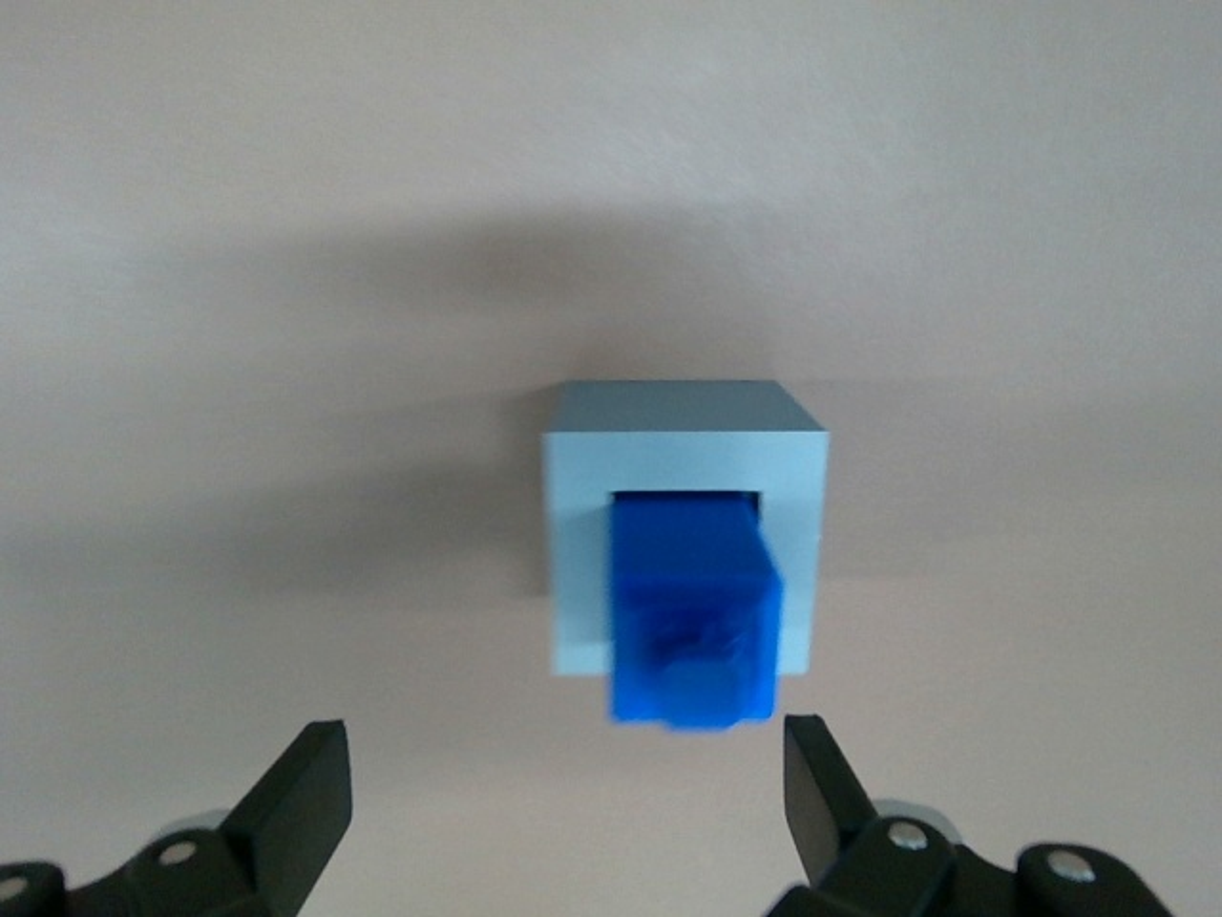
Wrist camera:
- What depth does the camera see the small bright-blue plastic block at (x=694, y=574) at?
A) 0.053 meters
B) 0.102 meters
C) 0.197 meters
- C) 0.197 meters
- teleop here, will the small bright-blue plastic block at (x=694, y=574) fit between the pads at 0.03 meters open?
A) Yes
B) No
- B) No
